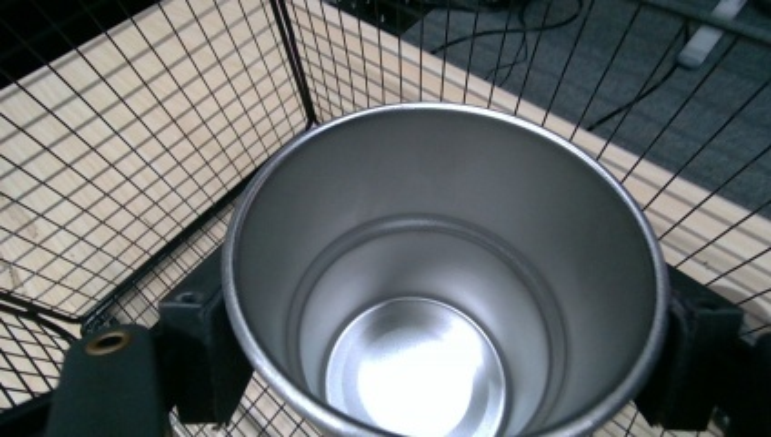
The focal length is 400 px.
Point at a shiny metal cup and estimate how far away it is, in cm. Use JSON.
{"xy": [442, 264], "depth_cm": 11.0}
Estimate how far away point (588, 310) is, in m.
0.080
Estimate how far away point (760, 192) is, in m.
0.833
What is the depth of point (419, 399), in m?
0.099
